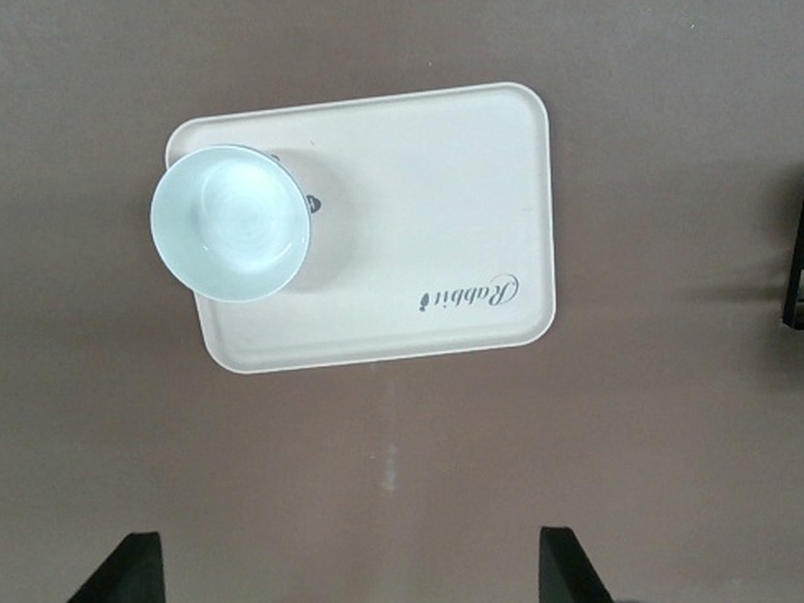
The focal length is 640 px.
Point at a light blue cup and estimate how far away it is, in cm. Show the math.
Position in the image: (231, 212)
Endpoints: (152, 223), (309, 223)
Span in the image = 309 − 152 = 157 px
Actual span ≈ 11.8 cm
Depth = focal length × actual span ÷ span in the image = 640 × 11.8 ÷ 157 = 48.1 cm
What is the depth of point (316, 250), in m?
0.543
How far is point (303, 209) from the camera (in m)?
0.477
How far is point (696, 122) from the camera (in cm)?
50.9
